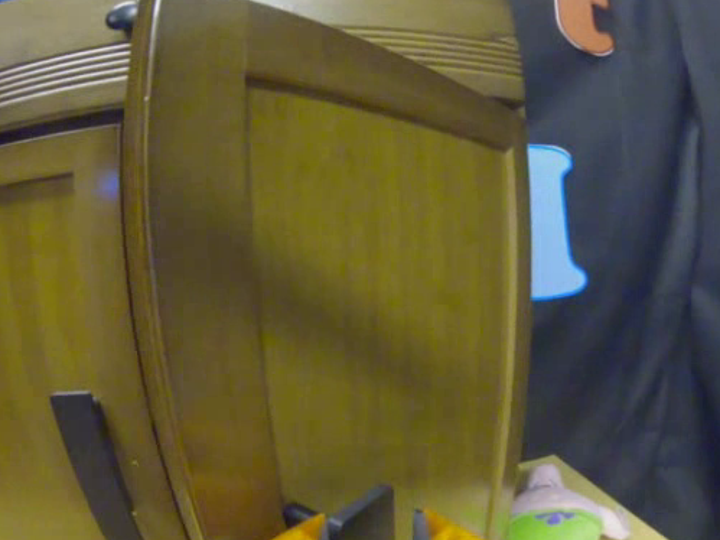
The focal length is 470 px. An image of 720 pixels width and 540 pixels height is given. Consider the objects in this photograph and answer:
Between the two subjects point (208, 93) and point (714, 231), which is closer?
point (208, 93)

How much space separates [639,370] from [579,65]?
0.732 m

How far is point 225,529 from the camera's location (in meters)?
0.139

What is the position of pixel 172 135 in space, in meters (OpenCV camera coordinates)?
(-0.057, -0.048, 0.127)

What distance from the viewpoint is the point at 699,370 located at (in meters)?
0.812

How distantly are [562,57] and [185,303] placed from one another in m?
0.909

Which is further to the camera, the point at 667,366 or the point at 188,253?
the point at 667,366

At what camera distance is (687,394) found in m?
0.843

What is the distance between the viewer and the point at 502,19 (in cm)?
28.7

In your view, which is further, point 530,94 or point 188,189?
point 530,94

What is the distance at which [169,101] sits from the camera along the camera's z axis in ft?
0.411

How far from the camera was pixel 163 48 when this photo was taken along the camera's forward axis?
12.1cm

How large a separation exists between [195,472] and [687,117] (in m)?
1.154

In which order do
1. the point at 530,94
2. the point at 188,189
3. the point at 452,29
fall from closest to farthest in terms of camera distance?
the point at 188,189, the point at 452,29, the point at 530,94

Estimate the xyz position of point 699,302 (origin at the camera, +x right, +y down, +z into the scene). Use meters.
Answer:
(0.750, 0.054, 0.823)

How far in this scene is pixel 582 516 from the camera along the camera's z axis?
0.475m

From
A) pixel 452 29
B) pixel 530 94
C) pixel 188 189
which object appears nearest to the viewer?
pixel 188 189

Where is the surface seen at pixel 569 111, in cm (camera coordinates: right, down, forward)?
(38.7, -35.1, 76.4)

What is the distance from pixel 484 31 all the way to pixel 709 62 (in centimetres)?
91.6

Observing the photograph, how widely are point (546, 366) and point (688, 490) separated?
0.577m

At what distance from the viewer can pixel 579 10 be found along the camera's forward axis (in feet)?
2.490

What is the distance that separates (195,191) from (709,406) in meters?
1.103

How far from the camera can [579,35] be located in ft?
2.497
